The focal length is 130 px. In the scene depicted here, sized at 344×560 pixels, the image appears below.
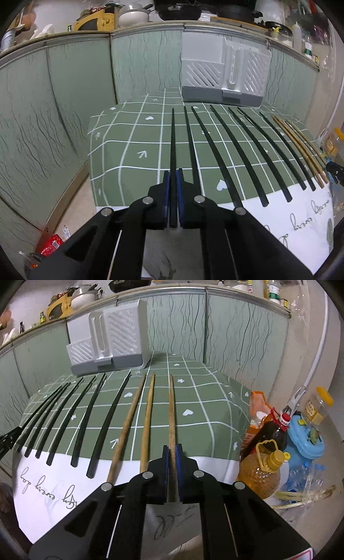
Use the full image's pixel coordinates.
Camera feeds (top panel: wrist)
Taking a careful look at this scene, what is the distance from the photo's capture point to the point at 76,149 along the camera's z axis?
547 mm

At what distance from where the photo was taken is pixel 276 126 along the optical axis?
249 millimetres

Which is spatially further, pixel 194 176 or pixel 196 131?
pixel 196 131

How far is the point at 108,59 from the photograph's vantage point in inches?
24.93

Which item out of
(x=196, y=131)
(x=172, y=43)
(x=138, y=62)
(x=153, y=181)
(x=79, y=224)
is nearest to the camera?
(x=153, y=181)

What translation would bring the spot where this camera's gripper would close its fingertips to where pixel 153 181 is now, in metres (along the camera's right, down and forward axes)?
(-0.020, 0.008, 0.011)

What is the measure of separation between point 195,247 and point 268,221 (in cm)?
8.2

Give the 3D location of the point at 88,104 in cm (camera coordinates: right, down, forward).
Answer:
(-44.5, -20.5, 58.6)

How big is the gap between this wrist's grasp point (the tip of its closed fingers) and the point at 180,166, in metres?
0.032

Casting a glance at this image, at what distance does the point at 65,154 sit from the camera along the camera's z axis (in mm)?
473

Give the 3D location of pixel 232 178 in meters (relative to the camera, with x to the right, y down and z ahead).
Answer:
(0.074, 0.043, 0.145)

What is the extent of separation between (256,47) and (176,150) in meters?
0.704

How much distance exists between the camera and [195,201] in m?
0.074

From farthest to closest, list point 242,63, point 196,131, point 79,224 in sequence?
1. point 79,224
2. point 242,63
3. point 196,131

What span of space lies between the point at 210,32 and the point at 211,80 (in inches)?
17.32

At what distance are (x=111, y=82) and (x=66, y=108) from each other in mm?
380

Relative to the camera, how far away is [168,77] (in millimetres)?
671

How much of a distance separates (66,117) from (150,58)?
1.739ft

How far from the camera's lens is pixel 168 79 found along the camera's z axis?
67.7 centimetres

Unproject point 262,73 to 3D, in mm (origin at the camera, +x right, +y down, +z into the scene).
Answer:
(239, -181, 252)

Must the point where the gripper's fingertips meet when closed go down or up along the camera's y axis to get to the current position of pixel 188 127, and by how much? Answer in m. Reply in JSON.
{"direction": "up", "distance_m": 0.060}

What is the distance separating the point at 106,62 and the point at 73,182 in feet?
2.331

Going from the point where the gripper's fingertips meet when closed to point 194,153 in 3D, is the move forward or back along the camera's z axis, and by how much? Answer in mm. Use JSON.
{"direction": "forward", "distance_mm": 47}

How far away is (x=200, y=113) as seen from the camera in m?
0.269

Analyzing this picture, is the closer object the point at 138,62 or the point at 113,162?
the point at 113,162

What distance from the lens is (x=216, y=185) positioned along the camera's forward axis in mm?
138

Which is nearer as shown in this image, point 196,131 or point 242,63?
point 196,131
